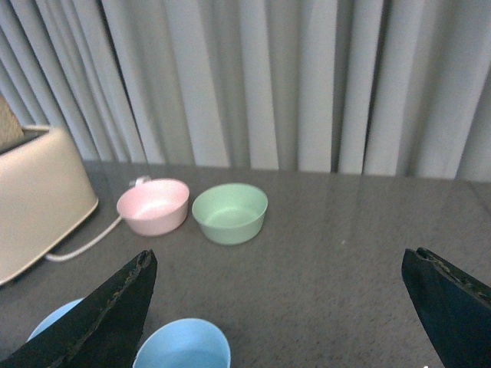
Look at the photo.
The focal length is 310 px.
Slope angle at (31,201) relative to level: 85°
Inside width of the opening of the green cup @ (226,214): 4.5in
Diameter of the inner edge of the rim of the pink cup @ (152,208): 4.2in
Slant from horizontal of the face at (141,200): 58°
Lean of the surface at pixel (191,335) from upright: 9°
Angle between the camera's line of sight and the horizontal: 31°
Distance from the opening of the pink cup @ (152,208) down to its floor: 1.5in
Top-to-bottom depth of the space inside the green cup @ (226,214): 1.6in
